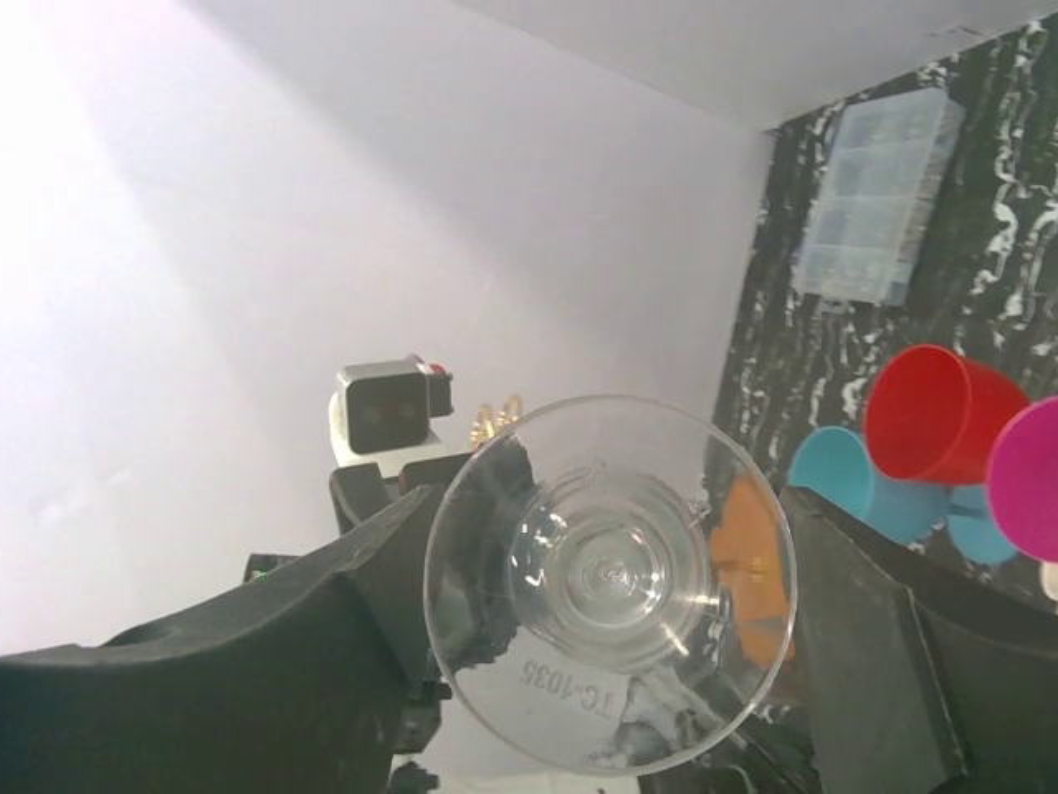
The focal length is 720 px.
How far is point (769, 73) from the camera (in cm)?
83.5
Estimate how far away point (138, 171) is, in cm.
74.0
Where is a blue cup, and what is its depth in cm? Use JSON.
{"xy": [898, 505], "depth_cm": 46.7}
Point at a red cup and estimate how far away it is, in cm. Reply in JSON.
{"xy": [941, 406], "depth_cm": 47.4}
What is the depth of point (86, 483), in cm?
75.7
